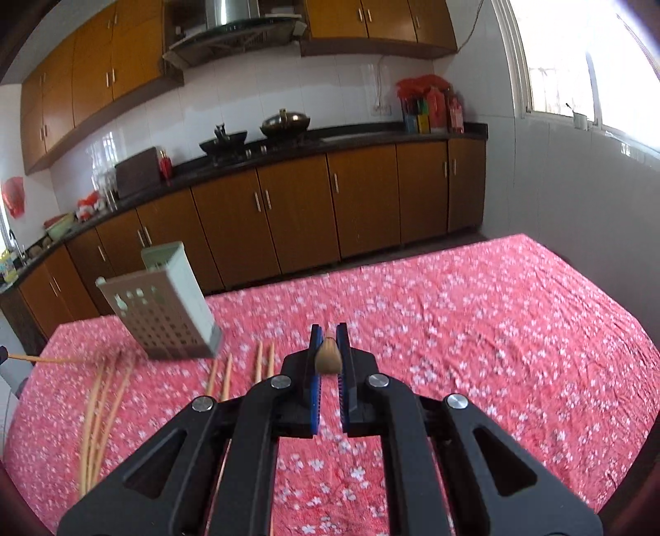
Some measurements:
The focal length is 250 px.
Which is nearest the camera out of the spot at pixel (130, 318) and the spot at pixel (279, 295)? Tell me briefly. It looks like the spot at pixel (130, 318) is nearer.
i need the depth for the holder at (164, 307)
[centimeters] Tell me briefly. Around 25.4 cm.
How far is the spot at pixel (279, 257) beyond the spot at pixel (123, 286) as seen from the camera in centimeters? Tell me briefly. Depth difference is 129.8 cm.
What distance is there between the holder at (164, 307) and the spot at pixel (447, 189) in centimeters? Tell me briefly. They're about 172.5 cm apart.
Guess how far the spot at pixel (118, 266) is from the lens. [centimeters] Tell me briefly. The depth is 126.0 cm.
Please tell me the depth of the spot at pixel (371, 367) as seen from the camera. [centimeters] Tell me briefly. Somewhere near 8.9 cm.
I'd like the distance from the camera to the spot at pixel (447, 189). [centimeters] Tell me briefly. 154.0 cm from the camera.
